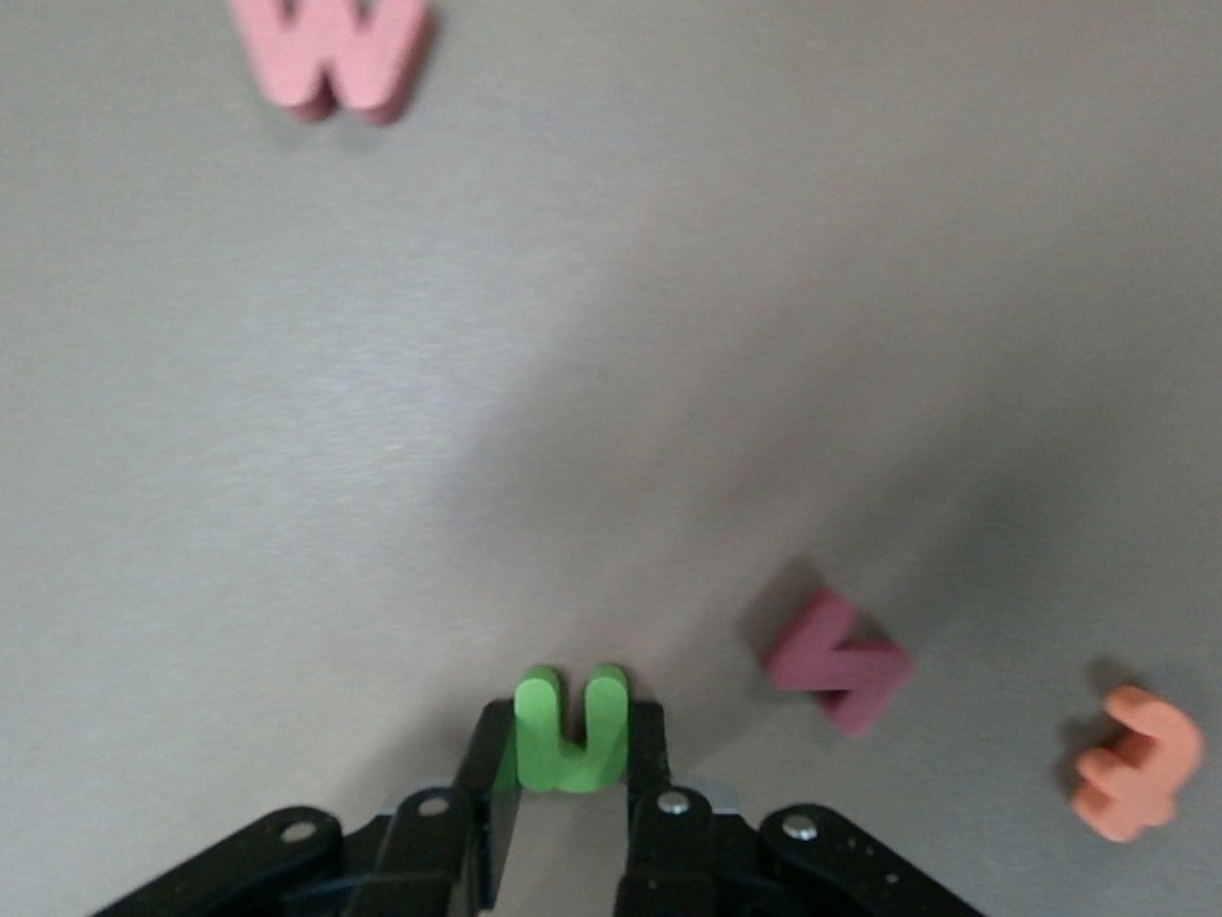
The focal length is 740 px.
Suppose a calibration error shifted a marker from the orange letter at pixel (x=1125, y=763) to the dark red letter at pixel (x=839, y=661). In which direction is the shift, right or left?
left
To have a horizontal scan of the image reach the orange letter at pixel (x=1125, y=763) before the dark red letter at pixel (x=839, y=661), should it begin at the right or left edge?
right
